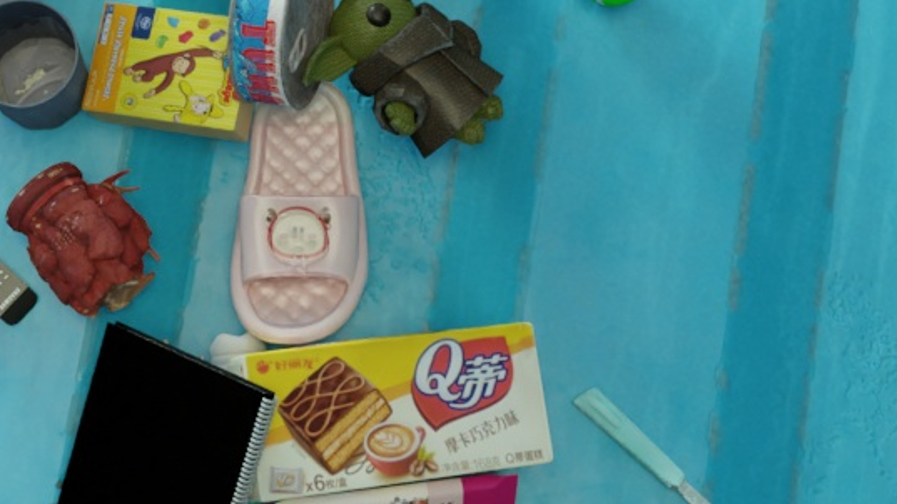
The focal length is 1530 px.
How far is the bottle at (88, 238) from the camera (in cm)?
118.1
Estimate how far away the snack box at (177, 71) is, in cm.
120.6
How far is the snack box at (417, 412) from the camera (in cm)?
115.5
